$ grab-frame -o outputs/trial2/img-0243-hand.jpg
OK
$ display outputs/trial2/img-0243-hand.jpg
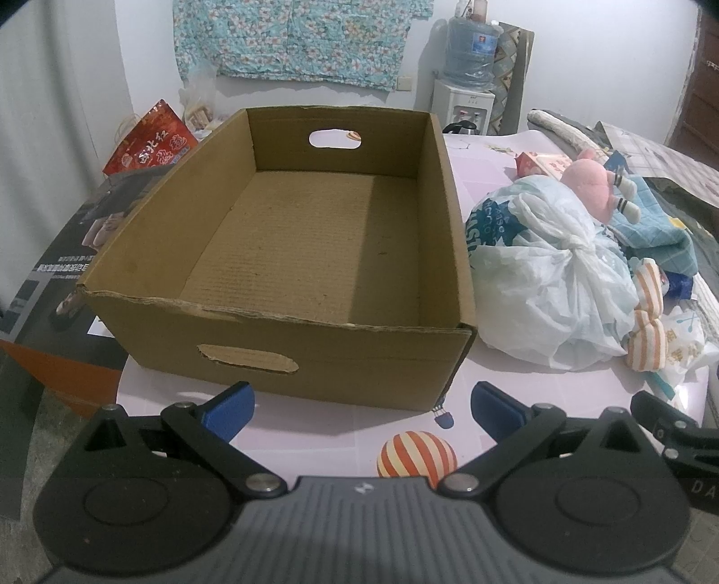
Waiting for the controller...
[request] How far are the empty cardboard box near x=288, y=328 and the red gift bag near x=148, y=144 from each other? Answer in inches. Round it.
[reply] 57 inches
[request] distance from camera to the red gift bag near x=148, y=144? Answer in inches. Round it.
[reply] 43 inches
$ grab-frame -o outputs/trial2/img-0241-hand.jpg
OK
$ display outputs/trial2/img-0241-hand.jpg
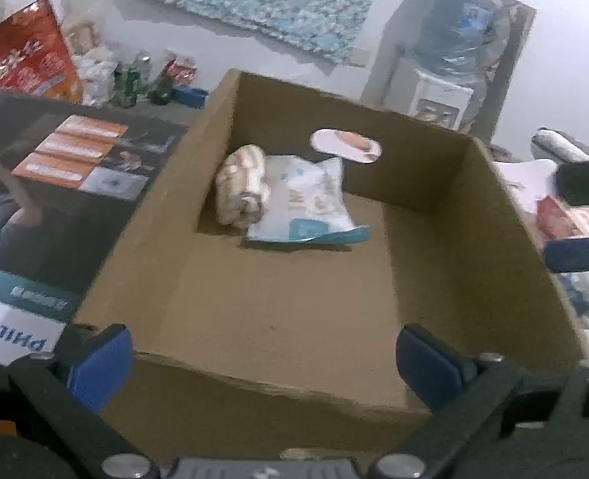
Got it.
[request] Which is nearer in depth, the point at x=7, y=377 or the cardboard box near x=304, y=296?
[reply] the point at x=7, y=377
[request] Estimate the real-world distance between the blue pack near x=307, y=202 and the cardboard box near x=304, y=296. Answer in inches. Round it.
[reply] 4 inches
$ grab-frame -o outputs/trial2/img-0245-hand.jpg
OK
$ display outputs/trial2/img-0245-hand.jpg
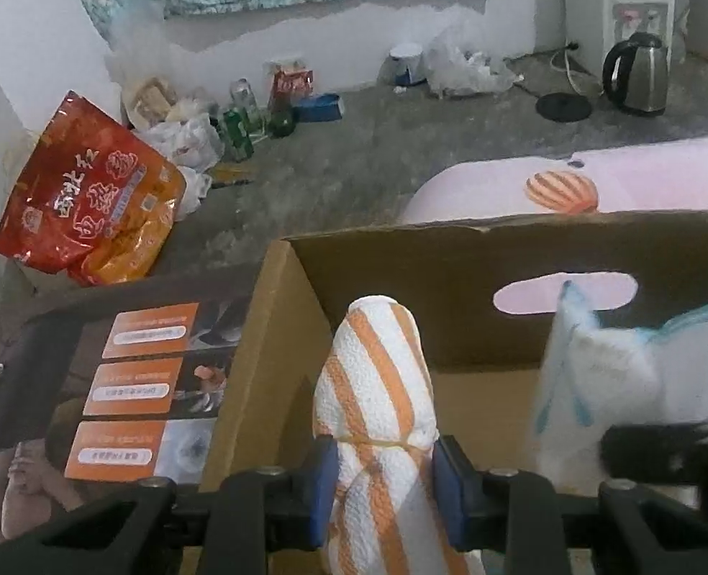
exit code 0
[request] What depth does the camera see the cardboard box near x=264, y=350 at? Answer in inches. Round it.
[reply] 9 inches
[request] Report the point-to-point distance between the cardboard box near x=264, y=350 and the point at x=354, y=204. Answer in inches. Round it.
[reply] 39 inches
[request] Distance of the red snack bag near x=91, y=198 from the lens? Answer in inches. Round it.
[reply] 45 inches
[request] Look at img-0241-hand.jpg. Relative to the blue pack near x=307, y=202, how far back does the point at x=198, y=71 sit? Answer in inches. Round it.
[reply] 53 inches
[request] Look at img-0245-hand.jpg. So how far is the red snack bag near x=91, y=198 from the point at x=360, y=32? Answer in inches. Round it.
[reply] 36 inches
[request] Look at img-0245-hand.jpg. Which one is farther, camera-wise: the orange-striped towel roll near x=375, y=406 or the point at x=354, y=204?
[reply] the point at x=354, y=204
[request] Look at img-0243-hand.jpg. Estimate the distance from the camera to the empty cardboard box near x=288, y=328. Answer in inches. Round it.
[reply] 7 inches
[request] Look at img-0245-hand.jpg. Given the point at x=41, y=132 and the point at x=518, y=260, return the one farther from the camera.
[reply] the point at x=41, y=132
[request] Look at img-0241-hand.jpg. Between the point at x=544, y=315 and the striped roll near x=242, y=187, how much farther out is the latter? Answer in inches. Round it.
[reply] 5 inches
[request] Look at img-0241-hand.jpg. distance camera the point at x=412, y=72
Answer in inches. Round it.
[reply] 68 inches
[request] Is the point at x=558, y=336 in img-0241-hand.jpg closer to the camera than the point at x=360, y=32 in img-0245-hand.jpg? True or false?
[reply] true
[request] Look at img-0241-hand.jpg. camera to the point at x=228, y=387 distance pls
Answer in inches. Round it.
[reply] 8 inches
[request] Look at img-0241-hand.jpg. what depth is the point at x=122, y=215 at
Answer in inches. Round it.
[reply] 20 inches
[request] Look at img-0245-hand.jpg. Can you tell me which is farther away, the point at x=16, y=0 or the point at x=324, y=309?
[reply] the point at x=16, y=0
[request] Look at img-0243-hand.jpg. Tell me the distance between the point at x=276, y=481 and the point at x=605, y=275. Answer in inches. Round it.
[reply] 12 inches
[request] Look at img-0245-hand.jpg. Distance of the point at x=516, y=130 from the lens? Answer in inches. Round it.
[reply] 50 inches
